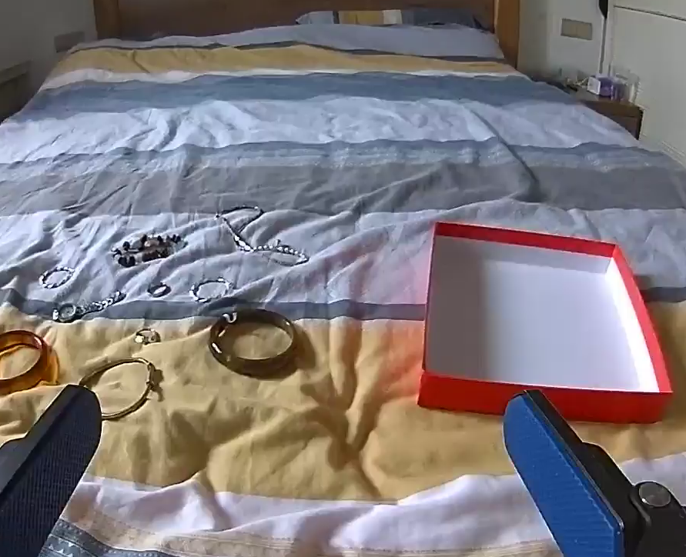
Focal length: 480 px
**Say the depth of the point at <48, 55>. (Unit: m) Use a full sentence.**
The point at <48, 55> is at a depth of 1.785 meters.

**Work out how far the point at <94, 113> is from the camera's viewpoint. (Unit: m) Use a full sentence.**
The depth of the point at <94, 113> is 1.044 meters.

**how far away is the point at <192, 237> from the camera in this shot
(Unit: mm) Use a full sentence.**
The point at <192, 237> appears at a camera distance of 525 millimeters.

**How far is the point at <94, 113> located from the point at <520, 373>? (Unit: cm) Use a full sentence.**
The real-world distance between the point at <94, 113> and the point at <520, 373> is approximately 114.7 centimeters.

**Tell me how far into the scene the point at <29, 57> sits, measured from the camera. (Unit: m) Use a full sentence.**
The point at <29, 57> is at a depth of 1.772 meters.

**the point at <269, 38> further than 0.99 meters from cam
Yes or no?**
yes

